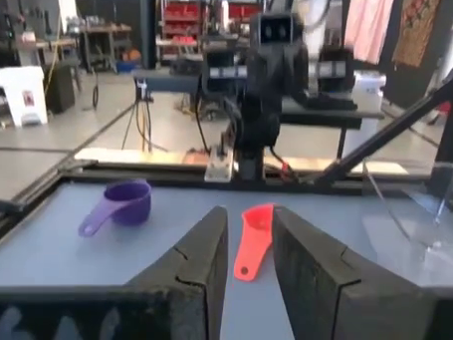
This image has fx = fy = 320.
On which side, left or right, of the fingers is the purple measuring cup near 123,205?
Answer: The purple measuring cup near 123,205? left.
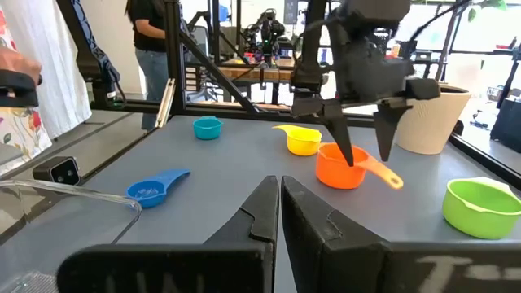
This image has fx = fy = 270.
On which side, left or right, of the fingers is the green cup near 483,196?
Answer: The green cup near 483,196? right.
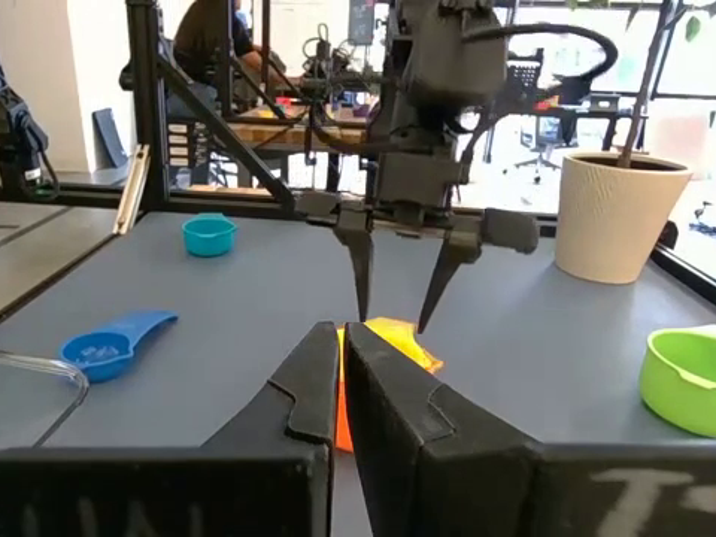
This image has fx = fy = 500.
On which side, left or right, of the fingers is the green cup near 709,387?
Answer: The green cup near 709,387? right.
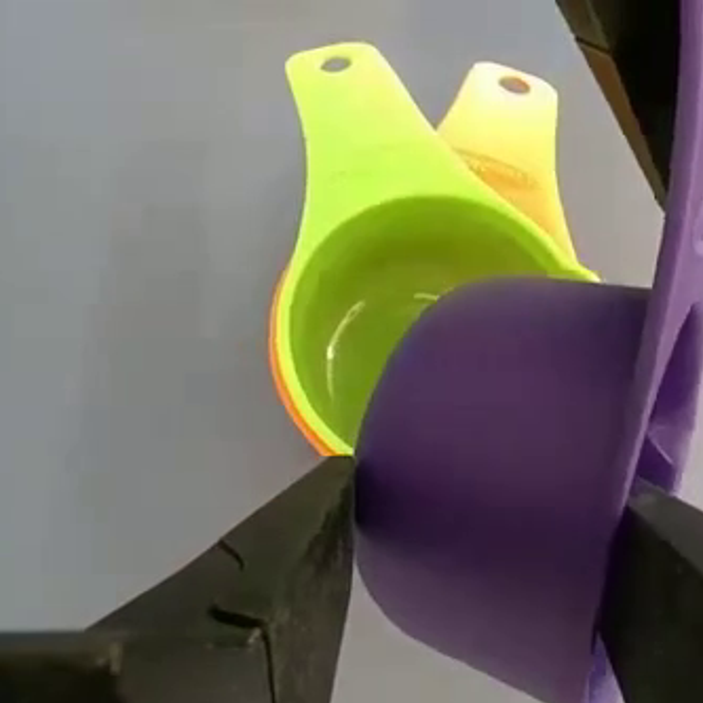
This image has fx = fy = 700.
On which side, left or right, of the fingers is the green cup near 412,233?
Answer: The green cup near 412,233? left.
